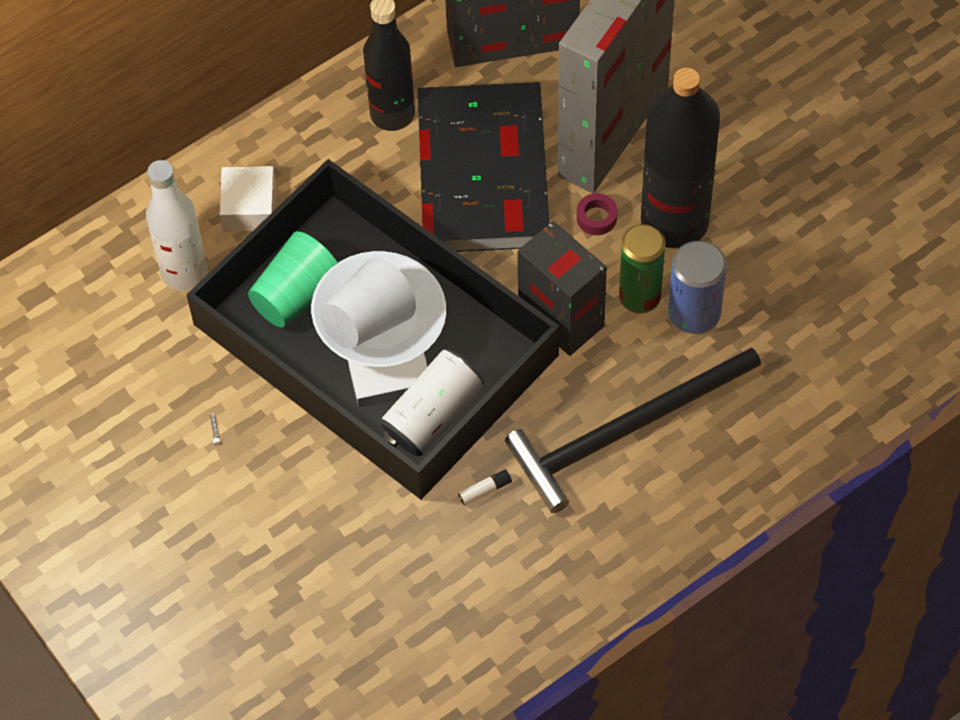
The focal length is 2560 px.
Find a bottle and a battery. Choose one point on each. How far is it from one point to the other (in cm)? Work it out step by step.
Bottle: pixel (174, 230), depth ≈ 311.6 cm
Battery: pixel (485, 487), depth ≈ 307.6 cm
Gap in the image plane ≈ 48.9 cm
Depth gap = 311.6 - 307.6 = 4.0 cm
Total distance = √(gap in the image plane² + depth gap²) = √(48.9² + 4.0²) = 49.1 cm
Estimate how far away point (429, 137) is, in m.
3.306
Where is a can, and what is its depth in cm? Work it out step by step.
Pixel: (432, 402)
Edges: (397, 442), (467, 363)
Size in pixels = √((467 - 397)² + (442 - 363)²) = 106 px
True size ≈ 12.7 cm
Depth = focal length · true size / size in pixels = 2560 · 12.7 / 106 = 306.7 cm
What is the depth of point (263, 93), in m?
3.719
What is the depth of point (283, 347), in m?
3.192
